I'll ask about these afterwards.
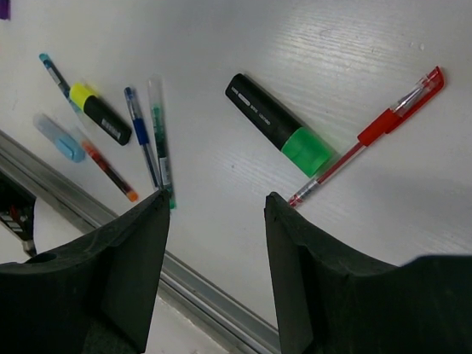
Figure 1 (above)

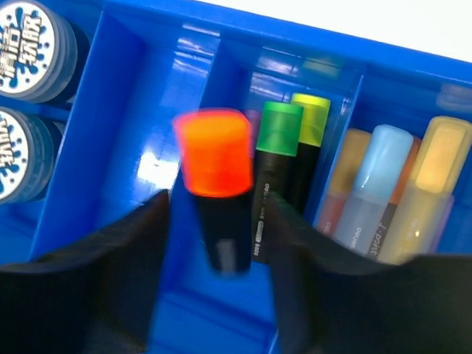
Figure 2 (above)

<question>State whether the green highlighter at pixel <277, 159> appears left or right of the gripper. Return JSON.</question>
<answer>{"answer": "right"}</answer>
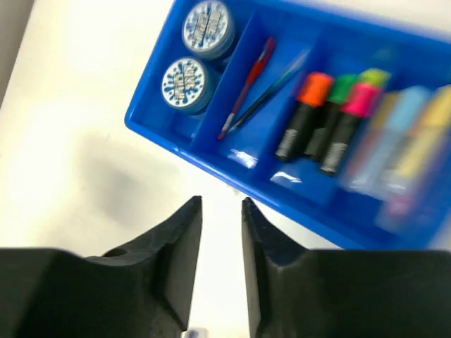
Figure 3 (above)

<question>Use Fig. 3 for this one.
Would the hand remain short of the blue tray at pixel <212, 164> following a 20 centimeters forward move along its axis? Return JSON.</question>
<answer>{"answer": false}</answer>
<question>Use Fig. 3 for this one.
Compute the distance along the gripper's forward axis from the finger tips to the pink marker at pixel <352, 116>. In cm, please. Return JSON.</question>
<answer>{"answer_cm": 15.0}</answer>
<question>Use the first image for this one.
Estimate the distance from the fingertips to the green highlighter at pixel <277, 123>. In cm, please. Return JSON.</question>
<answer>{"answer_cm": 13.2}</answer>
